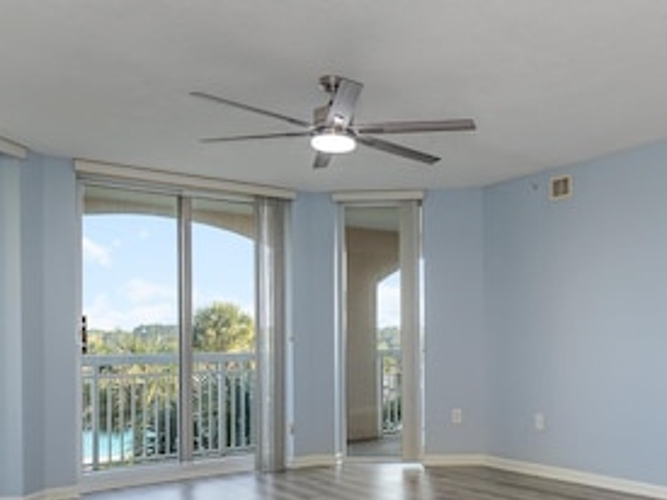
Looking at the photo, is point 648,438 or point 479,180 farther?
point 479,180

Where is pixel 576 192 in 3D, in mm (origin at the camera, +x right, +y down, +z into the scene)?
(1944, -449, 5344)

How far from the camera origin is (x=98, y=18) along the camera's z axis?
329cm

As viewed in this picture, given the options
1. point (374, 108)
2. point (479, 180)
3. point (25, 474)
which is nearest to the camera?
point (374, 108)

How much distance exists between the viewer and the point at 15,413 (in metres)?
5.08

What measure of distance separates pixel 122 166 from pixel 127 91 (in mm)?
1711

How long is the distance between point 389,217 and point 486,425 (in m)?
2.32

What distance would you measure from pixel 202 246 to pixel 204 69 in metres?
2.72

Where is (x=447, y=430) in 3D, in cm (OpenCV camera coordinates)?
(104, 164, 601)

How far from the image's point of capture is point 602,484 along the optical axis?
4.80 meters

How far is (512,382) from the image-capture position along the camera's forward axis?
574cm

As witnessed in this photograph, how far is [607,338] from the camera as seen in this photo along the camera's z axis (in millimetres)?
4937

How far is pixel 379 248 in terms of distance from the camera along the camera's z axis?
721 cm

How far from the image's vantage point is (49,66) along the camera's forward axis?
3870mm

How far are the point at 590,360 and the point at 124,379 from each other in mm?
3825

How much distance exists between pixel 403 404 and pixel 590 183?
256cm

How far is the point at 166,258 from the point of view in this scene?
614 centimetres

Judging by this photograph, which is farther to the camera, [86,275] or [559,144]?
[86,275]

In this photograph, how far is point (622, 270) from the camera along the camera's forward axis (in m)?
4.89

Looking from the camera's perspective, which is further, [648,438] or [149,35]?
[648,438]

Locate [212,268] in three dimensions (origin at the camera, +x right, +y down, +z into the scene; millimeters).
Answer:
(-995, 198, 6310)

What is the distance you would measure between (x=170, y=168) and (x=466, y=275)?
260 centimetres

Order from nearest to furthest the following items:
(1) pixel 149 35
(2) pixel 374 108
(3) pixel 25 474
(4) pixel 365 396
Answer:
(1) pixel 149 35 → (2) pixel 374 108 → (3) pixel 25 474 → (4) pixel 365 396
